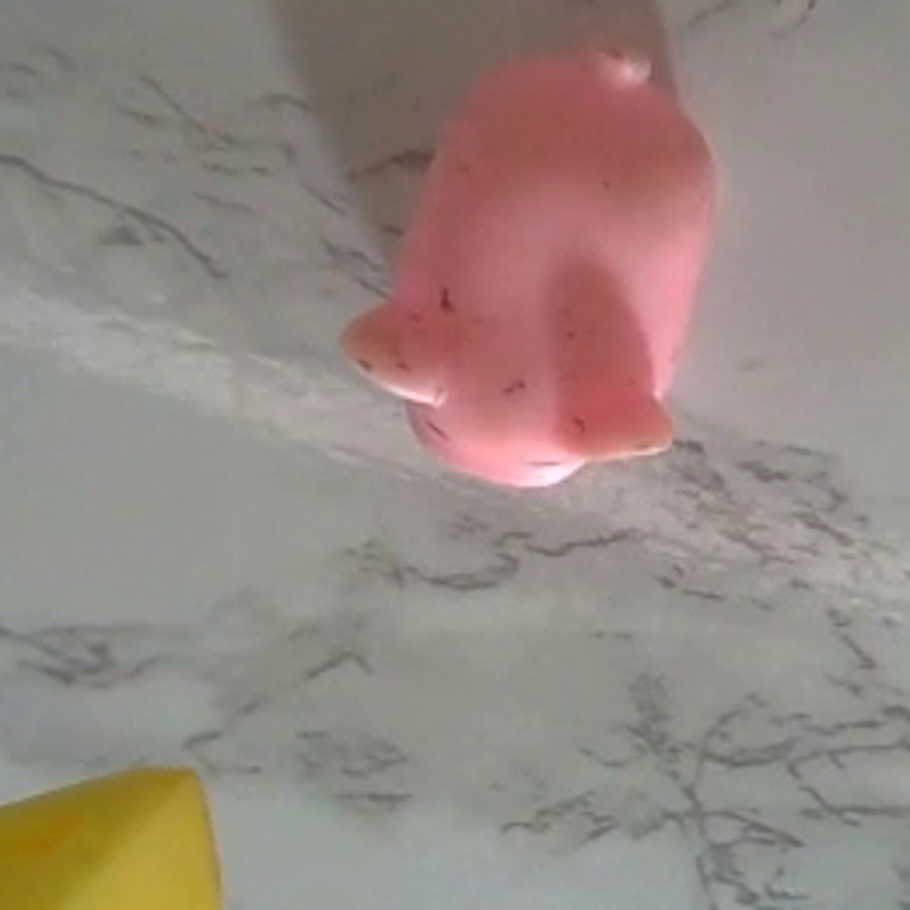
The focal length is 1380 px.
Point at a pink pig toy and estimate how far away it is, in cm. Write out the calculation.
Pixel: (526, 337)
Endpoints: (490, 478), (572, 52)
Apparent size = sqrt((572 - 490)^2 + (478 - 52)^2) = 434 px
Physical size: about 4.3 cm
Distance from the camera = focal length * physical size / apparent size = 1380 * 4.3 / 434 = 13.7 cm
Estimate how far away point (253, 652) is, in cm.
17.3
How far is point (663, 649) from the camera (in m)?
0.169
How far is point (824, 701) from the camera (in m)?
0.169
